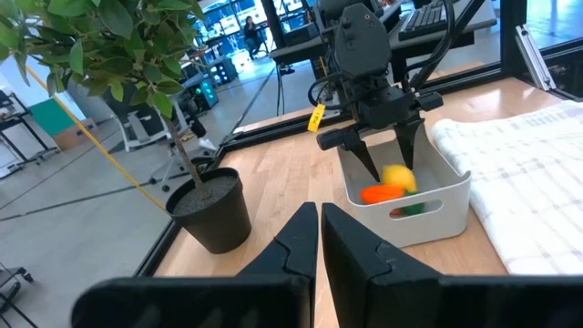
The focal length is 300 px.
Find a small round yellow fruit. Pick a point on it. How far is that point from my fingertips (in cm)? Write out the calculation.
Where the fingertips would meet: pixel (321, 218), depth ≈ 11.0 cm
Small round yellow fruit: pixel (397, 174), depth ≈ 42.6 cm
Ahead = object depth - fingertip depth = 42.6 - 11.0 = 31.6 cm
Right of the fingertips ≈ 14.0 cm
Down from the fingertips ≈ -0.8 cm
Distance = sqrt(ahead^2 + right^2 + down^2) = sqrt(31.6^2 + 14.0^2 + (-0.8)^2) = 34.6 cm
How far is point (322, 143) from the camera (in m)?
0.419
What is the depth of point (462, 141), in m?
0.477
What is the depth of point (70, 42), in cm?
32.4
